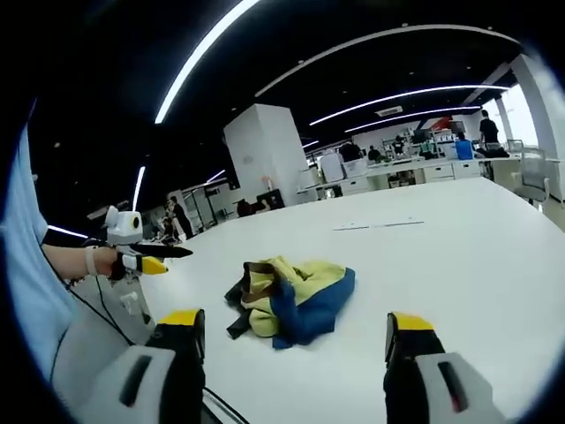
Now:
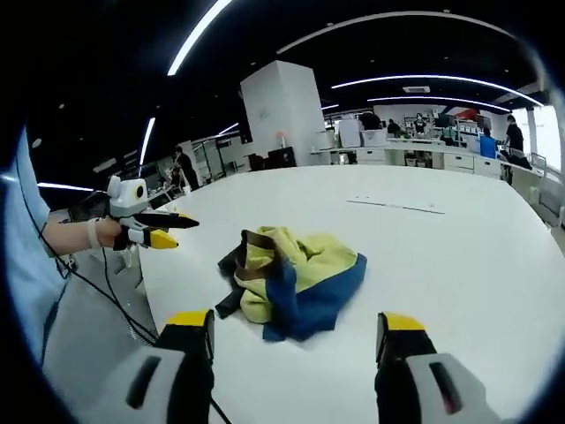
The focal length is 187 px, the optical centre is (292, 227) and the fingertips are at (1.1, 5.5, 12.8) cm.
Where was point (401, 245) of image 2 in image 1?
[386, 256]
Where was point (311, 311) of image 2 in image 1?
[311, 318]
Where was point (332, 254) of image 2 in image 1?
[323, 272]
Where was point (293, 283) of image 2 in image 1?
[292, 297]
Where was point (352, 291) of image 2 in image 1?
[345, 299]
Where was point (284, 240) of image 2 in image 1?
[281, 265]
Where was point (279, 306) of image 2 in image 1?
[283, 318]
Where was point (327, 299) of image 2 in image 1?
[323, 307]
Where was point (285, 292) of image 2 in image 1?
[287, 305]
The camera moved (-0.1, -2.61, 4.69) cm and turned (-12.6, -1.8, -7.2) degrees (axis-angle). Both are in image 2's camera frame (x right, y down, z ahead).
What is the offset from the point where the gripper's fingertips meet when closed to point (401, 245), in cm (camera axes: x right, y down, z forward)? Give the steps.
In image 1: (386, 256)
Lens distortion: too large to triangulate
Depth: about 30.2 cm
Right of the camera: about 19.9 cm
Down from the camera: about 3.3 cm
From the fingertips = (right, down, depth) - fingertips = (19.9, 3.3, 30.2) - (1.1, 5.5, 12.8) = (18.8, -2.2, 17.4) cm
Would closing now pinch that exact spot? no
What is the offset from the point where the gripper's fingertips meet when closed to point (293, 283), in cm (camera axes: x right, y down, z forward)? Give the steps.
In image 1: (292, 297)
Lens distortion: small
Corrected for the turn = (292, 297) rotated by (12.6, 1.8, 7.2) degrees = (292, 253)
Disparity in y = 253 - 283 = -30 px
Pixels from centre = 253 - 227 = 26 px
Depth = (focal length * move down - pixels from centre * move ahead) / disparity = (187 * (-2.61) - 26 * 4.69) / (-30) = (-488.07 - 121.94) / (-30) = -610.01 / (-30) = 20.3 cm
Right of the camera: about 0.1 cm
Down from the camera: about 6.4 cm
From the fingertips = (right, down, depth) - fingertips = (0.1, 6.4, 20.3) - (1.1, 5.5, 12.8) = (-1.0, 0.9, 7.5) cm
Would closing now pinch that exact spot? no
